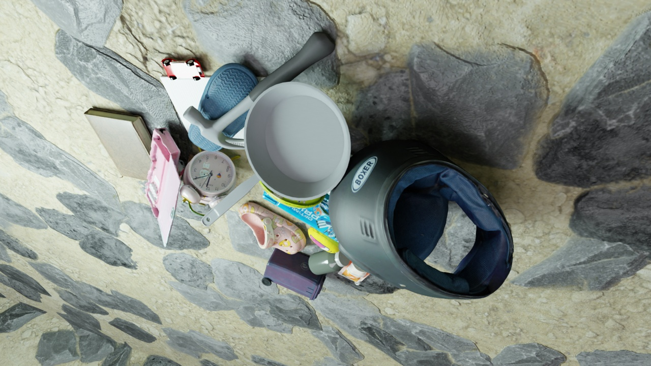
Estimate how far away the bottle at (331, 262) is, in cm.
121.1
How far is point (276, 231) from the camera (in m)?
1.14
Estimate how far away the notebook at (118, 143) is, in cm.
115.1
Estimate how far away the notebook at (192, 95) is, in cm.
95.8
